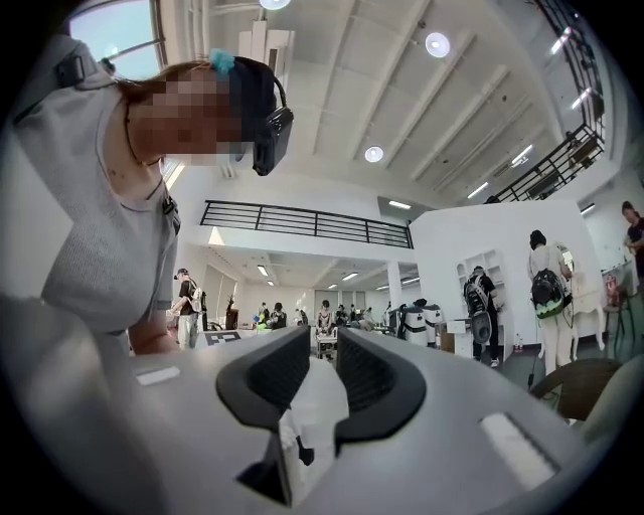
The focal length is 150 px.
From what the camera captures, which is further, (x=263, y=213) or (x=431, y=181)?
(x=431, y=181)

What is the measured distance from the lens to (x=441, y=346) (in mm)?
2210

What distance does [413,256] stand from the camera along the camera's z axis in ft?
13.196

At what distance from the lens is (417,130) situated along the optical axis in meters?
3.610

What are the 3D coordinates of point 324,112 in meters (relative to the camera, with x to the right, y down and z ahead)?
(-0.041, -4.078, 3.437)

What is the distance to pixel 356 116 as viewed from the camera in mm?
3494

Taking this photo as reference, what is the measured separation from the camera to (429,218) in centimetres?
355.8

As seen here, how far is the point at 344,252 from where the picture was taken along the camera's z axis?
3.610 meters

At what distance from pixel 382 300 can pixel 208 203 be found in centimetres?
854.0

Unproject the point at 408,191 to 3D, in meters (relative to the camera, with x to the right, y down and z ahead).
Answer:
(3.199, -2.436, 5.286)

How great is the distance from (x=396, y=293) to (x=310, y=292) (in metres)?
4.692

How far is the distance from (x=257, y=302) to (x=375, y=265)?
5572 mm

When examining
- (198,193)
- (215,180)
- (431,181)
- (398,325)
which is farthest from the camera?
(431,181)

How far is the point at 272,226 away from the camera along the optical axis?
3648 mm

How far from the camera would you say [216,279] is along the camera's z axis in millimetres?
4658

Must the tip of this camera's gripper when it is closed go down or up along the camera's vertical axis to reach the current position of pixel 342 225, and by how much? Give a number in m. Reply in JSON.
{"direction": "up", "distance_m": 0.822}

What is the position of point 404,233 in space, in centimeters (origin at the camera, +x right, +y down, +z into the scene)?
(248.7, -64.2, 452.6)

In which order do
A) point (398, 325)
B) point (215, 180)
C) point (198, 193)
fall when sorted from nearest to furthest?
1. point (398, 325)
2. point (198, 193)
3. point (215, 180)

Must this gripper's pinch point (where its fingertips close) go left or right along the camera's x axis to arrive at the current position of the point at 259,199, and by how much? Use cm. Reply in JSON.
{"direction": "left", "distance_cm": 181.8}

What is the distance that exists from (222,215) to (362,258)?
3.725 meters

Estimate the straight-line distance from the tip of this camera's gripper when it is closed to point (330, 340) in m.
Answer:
3.274

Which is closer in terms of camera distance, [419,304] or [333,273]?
[419,304]

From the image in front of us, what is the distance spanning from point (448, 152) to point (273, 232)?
6381 millimetres

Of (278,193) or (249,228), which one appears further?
(278,193)

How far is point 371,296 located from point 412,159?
21.548 feet

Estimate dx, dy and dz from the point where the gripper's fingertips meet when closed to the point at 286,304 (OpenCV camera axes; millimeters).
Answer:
(-1899, 2369, 6892)

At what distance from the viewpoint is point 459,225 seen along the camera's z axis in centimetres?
263.6
